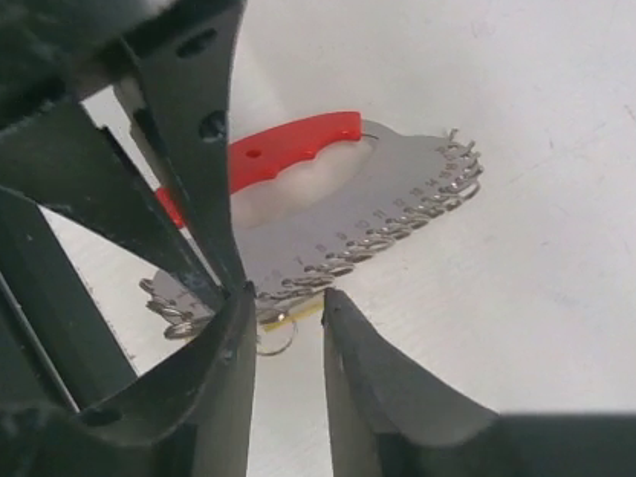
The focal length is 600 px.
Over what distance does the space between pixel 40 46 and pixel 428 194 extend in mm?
182

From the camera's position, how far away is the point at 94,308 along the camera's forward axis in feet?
0.91

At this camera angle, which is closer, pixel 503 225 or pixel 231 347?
pixel 231 347

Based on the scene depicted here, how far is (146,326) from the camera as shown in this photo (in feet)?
0.90

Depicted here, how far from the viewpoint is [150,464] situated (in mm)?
48

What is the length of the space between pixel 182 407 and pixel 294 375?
0.656ft

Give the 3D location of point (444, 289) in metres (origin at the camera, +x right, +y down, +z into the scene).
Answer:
(0.059, 0.024, 0.281)

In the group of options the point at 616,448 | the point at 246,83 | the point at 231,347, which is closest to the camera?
the point at 616,448

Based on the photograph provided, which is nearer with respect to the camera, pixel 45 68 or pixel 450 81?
pixel 45 68

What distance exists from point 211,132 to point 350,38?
18.1cm

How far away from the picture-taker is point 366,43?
0.29 metres

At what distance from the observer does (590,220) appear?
288mm

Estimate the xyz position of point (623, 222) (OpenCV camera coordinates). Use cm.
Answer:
(14.5, -0.8, 28.9)

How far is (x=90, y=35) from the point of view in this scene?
8.4cm

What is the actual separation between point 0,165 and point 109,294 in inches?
7.29

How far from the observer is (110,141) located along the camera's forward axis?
0.12 metres

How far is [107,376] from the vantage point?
272 mm
